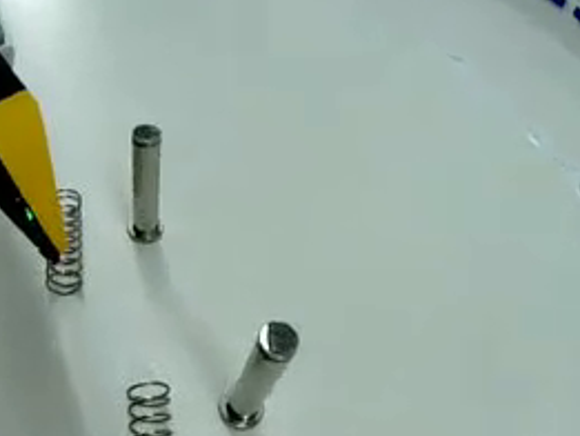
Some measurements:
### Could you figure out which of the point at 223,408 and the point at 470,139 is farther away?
point at 470,139

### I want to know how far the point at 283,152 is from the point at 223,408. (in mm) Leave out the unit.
160

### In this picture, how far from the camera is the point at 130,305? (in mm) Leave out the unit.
182

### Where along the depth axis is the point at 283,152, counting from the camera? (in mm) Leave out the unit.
277

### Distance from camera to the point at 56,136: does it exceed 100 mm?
yes

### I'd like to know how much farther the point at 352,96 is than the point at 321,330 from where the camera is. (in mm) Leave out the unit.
149

